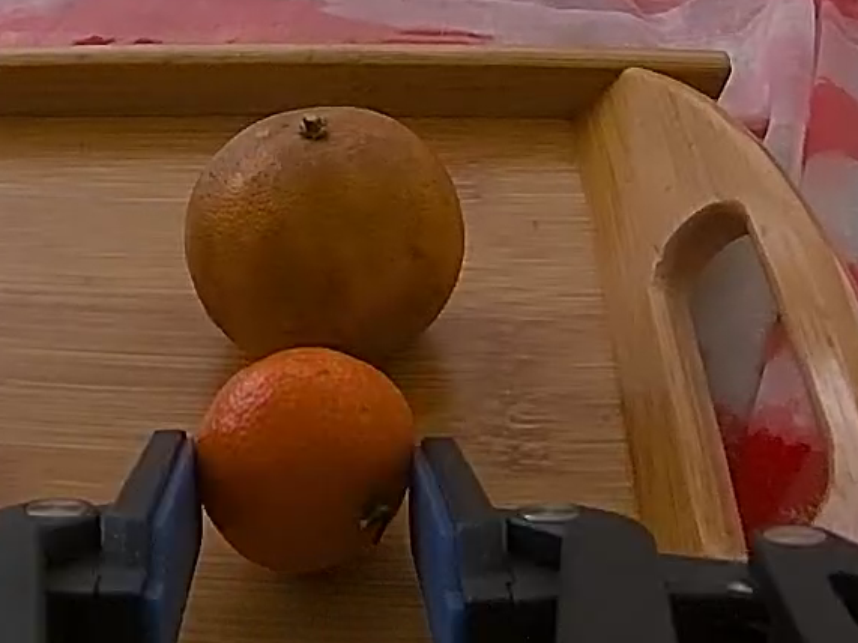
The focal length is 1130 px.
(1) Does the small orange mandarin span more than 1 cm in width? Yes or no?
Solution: yes
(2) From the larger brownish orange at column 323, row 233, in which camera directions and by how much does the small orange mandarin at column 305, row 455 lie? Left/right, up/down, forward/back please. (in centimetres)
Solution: left by 0.3 cm, down by 2.5 cm, back by 5.7 cm
